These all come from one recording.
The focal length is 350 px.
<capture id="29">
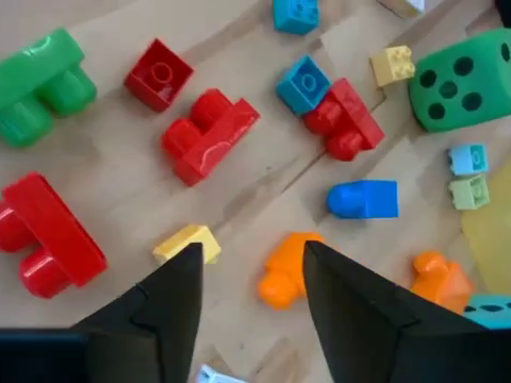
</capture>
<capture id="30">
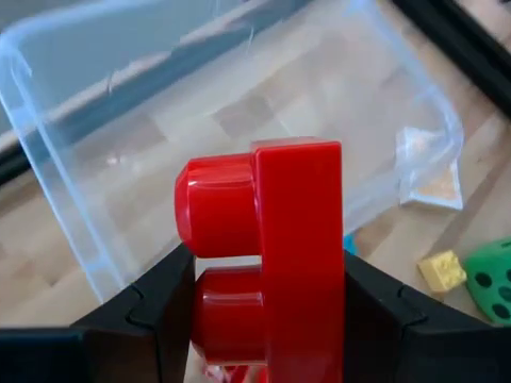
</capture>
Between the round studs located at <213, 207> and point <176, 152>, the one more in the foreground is the round studs located at <213, 207>.
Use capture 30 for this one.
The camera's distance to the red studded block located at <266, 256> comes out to 0.08 m.
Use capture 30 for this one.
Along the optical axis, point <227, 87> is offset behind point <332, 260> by 0.30 m.
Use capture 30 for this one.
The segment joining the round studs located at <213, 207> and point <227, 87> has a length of 0.32 m.
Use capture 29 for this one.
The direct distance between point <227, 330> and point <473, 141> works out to 0.38 m.
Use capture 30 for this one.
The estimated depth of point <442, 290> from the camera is 0.36 m.
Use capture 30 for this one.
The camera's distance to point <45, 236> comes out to 0.28 m.
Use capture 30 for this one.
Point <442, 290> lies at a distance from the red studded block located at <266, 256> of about 0.35 m.
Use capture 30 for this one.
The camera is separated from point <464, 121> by 0.48 m.
